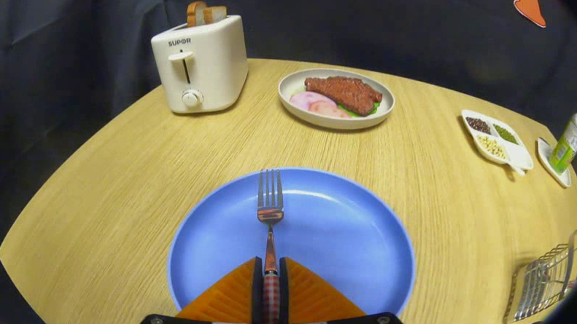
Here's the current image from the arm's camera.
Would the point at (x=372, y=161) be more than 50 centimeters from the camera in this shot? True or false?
false
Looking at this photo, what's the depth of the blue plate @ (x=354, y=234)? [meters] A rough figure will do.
0.21 meters from the camera.
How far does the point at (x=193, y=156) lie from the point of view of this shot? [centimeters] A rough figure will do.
The point at (x=193, y=156) sits about 31 centimeters away.
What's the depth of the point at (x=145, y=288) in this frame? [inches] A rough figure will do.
Approximately 6 inches.
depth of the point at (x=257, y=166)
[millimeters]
That's 295 millimeters.
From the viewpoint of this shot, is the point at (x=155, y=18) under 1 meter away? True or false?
true
